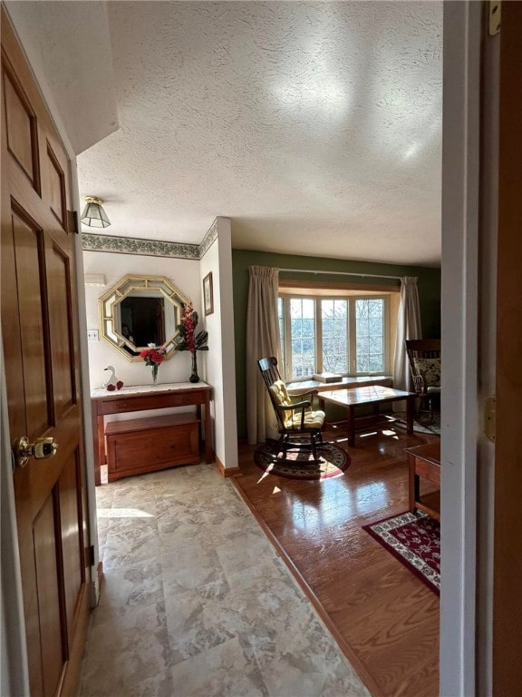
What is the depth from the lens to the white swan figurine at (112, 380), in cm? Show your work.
Opposite edges: (111, 365), (111, 391)
Real size across the view ≈ 25.4 cm
Size in the image = 391 - 365 = 26 px
Focal length ≈ 280 px
Depth = focal length × real size / size in the image = 280 × 25.4 / 26 = 273.5 cm
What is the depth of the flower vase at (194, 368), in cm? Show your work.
Opposite edges: (191, 351), (194, 383)
Real size across the view ≈ 36.1 cm
Size in the image = √((194 - 191)² + (383 - 351)²) = 32 px
Depth = focal length × real size / size in the image = 280 × 36.1 / 32 = 315.9 cm
